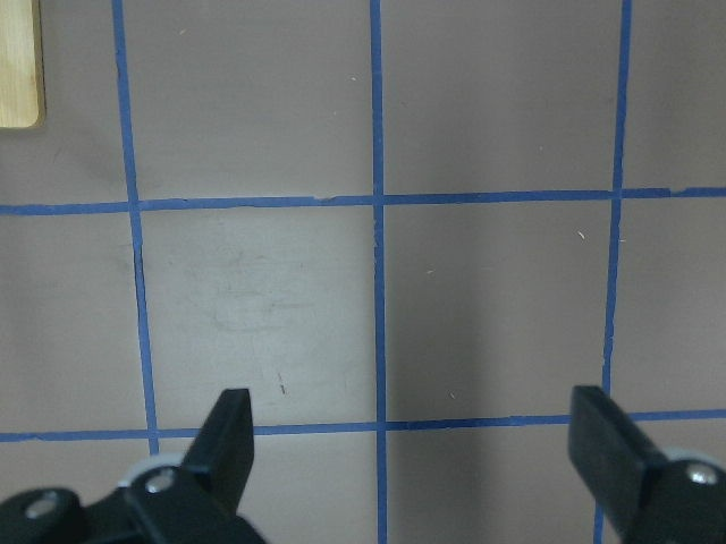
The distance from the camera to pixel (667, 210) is 531 millimetres.
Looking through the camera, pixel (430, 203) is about 522 millimetres away.
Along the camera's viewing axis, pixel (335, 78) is 501 millimetres out.
